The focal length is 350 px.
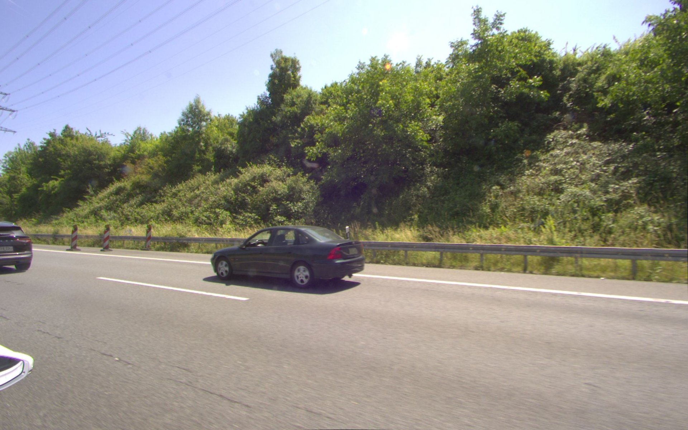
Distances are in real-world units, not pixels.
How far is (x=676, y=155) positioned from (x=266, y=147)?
2577cm

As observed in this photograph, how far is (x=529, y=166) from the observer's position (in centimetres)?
1661

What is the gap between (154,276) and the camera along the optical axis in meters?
9.87

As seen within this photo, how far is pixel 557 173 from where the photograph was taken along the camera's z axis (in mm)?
15685

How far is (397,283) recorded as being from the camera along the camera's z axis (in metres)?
8.94

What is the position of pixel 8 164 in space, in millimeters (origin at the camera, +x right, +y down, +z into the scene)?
(-58062, -9432, 60713)

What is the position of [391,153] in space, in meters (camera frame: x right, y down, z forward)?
(2.39, -3.36, 17.97)

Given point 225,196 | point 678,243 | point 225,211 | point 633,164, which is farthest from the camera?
point 225,196

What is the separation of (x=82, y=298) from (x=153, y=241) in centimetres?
1617

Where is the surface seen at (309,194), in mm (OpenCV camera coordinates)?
(-2122, -1553, 21256)

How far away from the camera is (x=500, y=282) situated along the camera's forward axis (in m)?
8.96

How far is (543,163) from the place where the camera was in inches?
644

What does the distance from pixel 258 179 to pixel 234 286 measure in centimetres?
1627

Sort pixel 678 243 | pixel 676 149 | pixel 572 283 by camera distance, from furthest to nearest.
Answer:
pixel 676 149
pixel 678 243
pixel 572 283

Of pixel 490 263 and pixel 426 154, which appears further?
pixel 426 154

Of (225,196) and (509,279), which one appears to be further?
(225,196)

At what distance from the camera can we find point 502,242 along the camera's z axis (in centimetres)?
1158

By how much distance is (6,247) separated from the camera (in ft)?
35.6

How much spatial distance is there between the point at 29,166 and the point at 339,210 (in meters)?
58.7

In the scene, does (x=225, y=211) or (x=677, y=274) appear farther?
(x=225, y=211)

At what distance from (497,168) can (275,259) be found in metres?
13.5

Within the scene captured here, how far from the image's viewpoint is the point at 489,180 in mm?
17266

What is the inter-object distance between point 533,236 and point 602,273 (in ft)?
9.89
